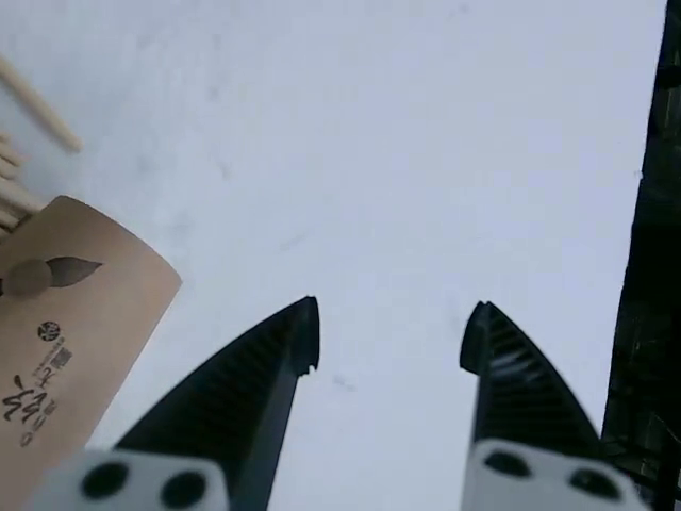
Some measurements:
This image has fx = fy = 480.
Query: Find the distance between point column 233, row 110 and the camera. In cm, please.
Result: The z-distance from the camera to point column 233, row 110 is 22.8 cm.
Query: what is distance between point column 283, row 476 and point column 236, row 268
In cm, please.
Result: distance from point column 283, row 476 to point column 236, row 268 is roughly 11.0 cm
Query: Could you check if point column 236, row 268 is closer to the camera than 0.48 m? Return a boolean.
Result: true
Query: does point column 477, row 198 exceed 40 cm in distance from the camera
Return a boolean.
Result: false
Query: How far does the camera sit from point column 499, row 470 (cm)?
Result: Measured from the camera, point column 499, row 470 is 7.5 cm away.
